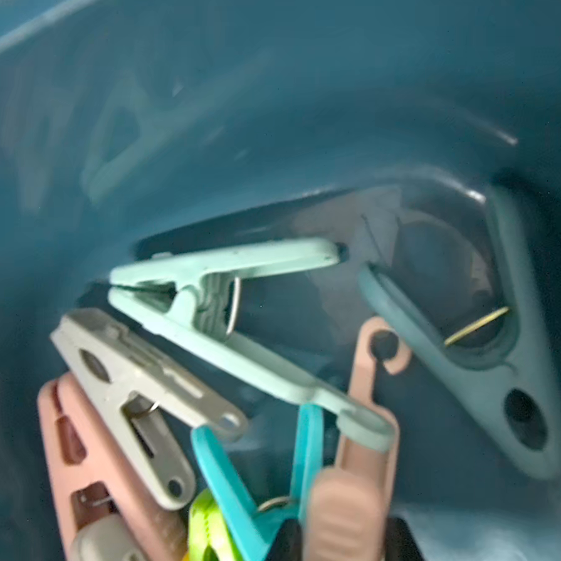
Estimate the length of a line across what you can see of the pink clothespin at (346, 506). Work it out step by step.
Physical size ≈ 1.6 cm
Endpoints: (309, 501), (386, 513)
Size in the image = √((386 − 309)² + (513 − 501)²) = 78 px
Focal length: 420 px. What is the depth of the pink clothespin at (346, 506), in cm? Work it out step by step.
Depth = focal length × physical size / size in the image = 420 × 1.6 / 78 = 8.6 cm
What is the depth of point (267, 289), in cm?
10.7
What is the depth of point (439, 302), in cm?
9.7
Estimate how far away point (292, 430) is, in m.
0.111
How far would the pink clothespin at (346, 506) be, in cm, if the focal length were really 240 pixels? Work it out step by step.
Depth = focal length × physical size / size in the image = 240 × 1.6 / 78 = 4.9 cm
